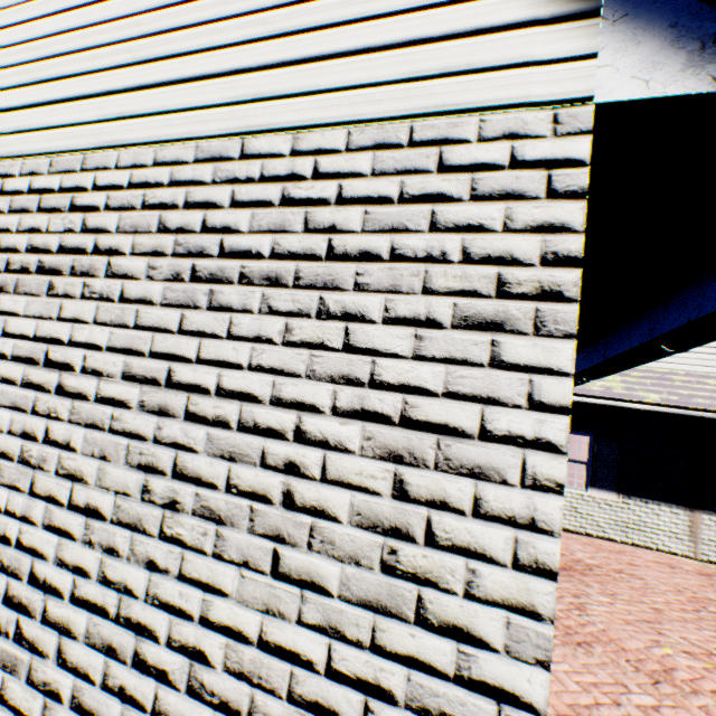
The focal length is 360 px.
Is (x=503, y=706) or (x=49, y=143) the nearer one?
(x=503, y=706)

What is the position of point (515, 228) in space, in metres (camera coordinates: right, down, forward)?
(0.53, -0.44, 1.21)

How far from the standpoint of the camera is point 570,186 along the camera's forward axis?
3.89ft

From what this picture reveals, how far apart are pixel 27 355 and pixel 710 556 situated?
1297 centimetres

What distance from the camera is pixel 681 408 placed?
26.8 feet

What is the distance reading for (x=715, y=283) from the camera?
83.4 inches

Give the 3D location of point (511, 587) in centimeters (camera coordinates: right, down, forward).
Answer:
(45, 67, 104)

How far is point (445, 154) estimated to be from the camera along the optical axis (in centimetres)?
133

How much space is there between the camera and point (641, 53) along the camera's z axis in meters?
1.19

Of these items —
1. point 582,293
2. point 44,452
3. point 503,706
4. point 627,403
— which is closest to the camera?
point 503,706

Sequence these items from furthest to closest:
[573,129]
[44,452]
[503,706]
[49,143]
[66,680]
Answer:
[49,143]
[44,452]
[66,680]
[573,129]
[503,706]

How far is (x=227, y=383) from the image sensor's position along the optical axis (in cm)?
144

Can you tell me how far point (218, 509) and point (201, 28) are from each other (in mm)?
2342

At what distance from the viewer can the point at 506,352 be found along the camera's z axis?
1155 mm

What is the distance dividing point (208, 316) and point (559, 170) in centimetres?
143

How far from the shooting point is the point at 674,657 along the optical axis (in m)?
4.29

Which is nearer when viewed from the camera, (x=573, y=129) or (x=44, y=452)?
(x=573, y=129)

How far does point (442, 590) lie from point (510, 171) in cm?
140

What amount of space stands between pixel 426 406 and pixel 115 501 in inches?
53.5

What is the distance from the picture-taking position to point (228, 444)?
4.57 ft

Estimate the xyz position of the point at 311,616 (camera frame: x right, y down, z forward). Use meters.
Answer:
(-0.15, 0.86, 1.19)

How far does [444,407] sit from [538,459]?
0.31 metres
